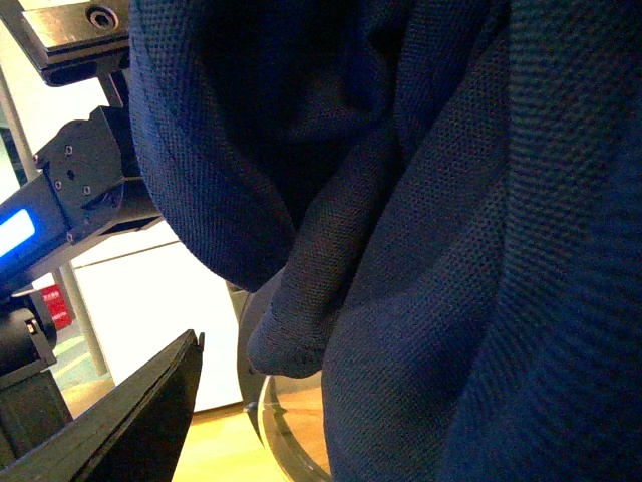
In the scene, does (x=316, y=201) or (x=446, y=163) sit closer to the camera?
(x=446, y=163)

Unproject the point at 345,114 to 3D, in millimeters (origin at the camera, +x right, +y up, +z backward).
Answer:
(5, 27, -81)

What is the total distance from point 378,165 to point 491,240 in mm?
32

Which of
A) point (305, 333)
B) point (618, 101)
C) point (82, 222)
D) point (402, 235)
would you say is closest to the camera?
point (618, 101)

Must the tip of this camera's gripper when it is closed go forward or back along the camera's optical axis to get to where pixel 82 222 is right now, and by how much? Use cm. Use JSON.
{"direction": "forward", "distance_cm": 8.0}

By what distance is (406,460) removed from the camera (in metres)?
0.08

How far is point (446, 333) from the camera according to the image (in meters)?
0.07

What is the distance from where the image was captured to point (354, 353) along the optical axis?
8.1 cm

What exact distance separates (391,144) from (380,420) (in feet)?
0.18

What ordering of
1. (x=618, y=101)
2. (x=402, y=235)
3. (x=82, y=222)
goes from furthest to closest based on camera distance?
(x=82, y=222) > (x=402, y=235) > (x=618, y=101)

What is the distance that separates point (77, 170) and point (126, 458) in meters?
0.14

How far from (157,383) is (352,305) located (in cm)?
4.2

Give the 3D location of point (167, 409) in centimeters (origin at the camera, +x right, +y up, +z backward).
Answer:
(-3.2, -3.4, -8.2)

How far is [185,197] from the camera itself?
84 millimetres

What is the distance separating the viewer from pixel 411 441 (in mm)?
75

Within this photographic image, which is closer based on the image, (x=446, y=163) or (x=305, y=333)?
(x=446, y=163)

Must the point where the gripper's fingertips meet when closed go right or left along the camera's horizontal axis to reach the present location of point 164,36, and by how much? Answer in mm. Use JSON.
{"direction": "left", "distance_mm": 33}

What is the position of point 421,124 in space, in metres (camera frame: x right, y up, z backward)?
(0.019, 0.023, -0.074)

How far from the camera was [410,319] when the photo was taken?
0.07 meters

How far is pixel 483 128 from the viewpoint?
6.3cm

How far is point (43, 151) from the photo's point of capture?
0.18m

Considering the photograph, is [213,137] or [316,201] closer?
[213,137]

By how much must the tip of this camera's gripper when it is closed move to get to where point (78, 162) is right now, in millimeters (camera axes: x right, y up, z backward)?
(-111, 58, -68)

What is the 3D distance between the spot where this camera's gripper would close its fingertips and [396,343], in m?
0.03

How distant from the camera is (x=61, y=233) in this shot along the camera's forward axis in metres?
0.19

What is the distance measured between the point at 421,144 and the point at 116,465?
0.250 feet

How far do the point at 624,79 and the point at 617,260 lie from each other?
0.02 m
